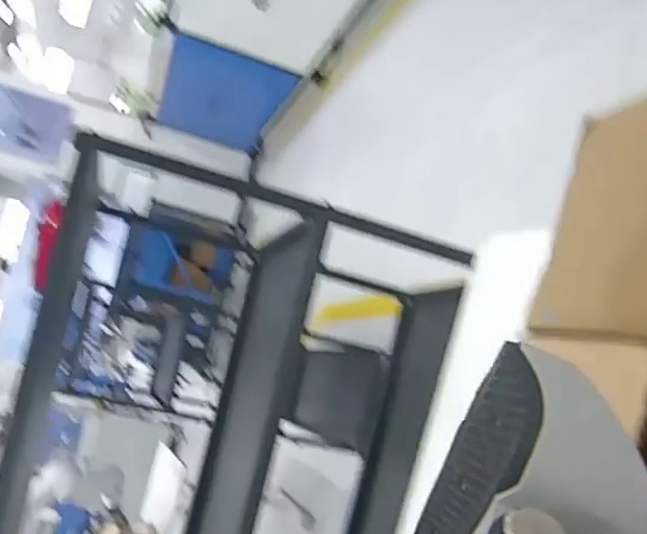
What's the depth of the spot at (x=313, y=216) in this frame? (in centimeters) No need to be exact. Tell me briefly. From the viewpoint of this photo, the spot at (x=313, y=216) is 83 cm away.
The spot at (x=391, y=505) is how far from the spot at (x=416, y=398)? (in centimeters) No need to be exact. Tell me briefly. As the crow flies, the spot at (x=416, y=398) to the spot at (x=391, y=505) is 20 cm.
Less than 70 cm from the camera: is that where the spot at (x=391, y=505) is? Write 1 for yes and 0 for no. 0
